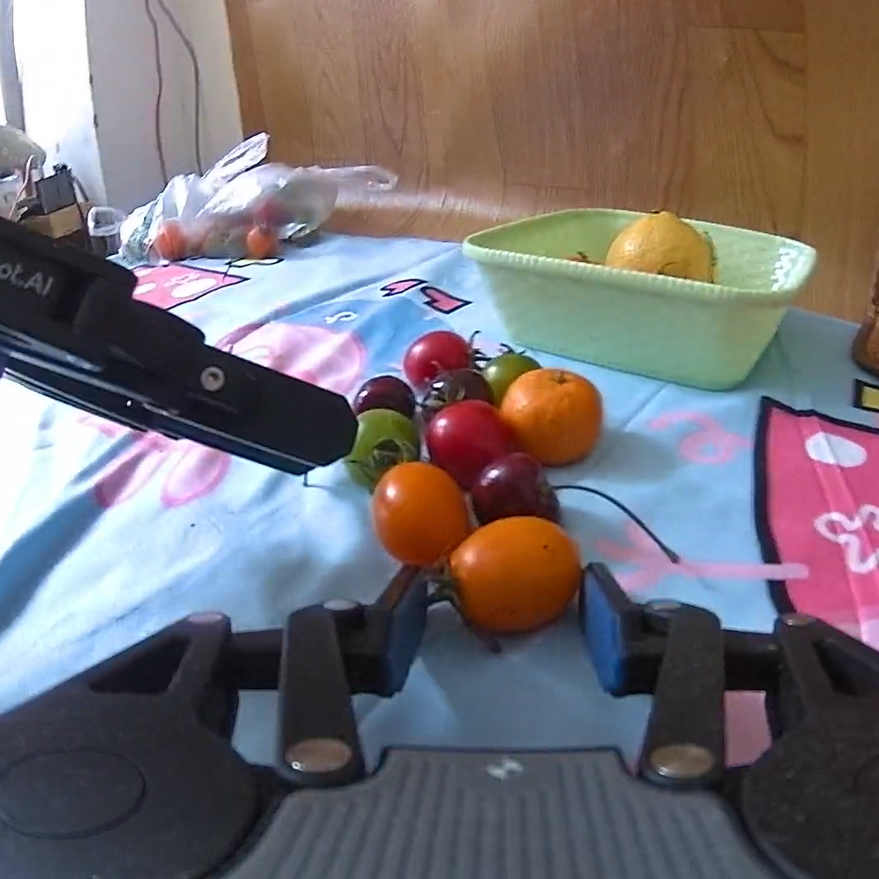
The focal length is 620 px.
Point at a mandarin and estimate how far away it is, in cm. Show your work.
Pixel: (553, 414)
Endpoints: (527, 372), (586, 457)
Span in the image = √((586 - 527)² + (457 - 372)²) = 103 px
Physical span ≈ 3.7 cm
Depth = focal length × physical span / span in the image = 620 × 3.7 / 103 = 22.3 cm
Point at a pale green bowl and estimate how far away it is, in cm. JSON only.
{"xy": [623, 318], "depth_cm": 26.9}
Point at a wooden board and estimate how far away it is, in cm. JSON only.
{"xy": [557, 54], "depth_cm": 42.7}
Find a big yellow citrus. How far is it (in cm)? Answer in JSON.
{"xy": [660, 248], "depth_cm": 32.0}
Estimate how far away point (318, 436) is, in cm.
13.2
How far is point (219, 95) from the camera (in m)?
0.69
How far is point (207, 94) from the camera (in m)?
0.70
